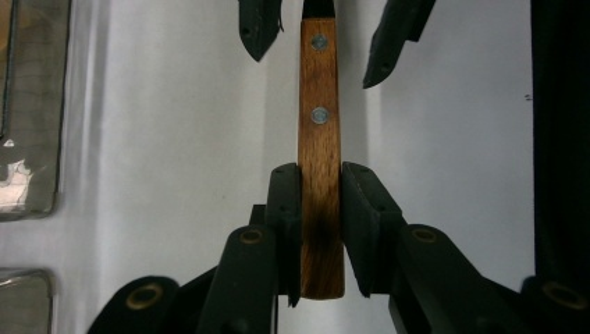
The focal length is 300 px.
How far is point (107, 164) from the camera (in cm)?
16.5
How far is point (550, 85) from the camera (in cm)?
15.3
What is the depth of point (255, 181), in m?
0.152
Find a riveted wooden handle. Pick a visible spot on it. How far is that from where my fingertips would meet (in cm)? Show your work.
Where the fingertips would meet: at (320, 187), depth ≈ 11.4 cm
Riveted wooden handle: at (320, 132), depth ≈ 8.7 cm
Forward = object depth - fingertip depth = 8.7 - 11.4 = -2.7 cm
Right of the fingertips ≈ -0.2 cm
Down from the fingertips ≈ -1.7 cm
Straight-line distance = √(forward² + right² + down²) = √((-2.7)² + (-0.2)² + (-1.7)²) = 3.2 cm
